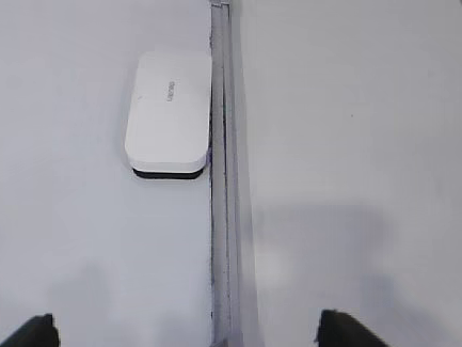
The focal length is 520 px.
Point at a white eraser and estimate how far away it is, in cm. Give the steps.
Pixel: (169, 122)
Edges: (129, 112), (209, 116)
Size in the image = √((209 - 129)² + (116 - 112)²) = 80 px
Actual size ≈ 6.1 cm
Distance from the camera = focal length × actual size / size in the image = 520 × 6.1 / 80 = 39.6 cm
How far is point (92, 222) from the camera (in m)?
0.365
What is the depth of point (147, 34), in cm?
50.0
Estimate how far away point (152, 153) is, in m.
0.376
